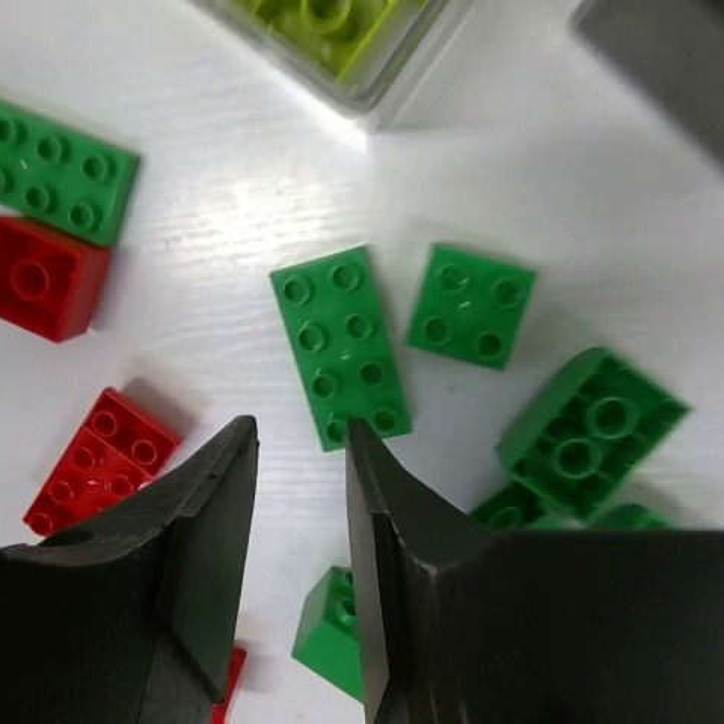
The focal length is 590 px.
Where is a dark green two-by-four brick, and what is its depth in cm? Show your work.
Location: (328, 297)
Edges: (298, 363), (388, 338)
Span in pixels = √((388 - 298)² + (363 - 338)²) = 93 px
Physical span ≈ 3.0 cm
Distance from the camera = focal length × physical span / span in pixels = 590 × 3.0 / 93 = 19.0 cm
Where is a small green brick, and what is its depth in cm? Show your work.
Location: (5, 154)
Edges: (16, 208), (51, 120)
Span in pixels = √((51 - 16)² + (208 - 120)²) = 95 px
Physical span ≈ 3.1 cm
Distance from the camera = focal length × physical span / span in pixels = 590 × 3.1 / 95 = 19.3 cm
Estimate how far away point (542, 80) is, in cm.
17.5
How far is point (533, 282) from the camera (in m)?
0.171
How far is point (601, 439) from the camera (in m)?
0.180
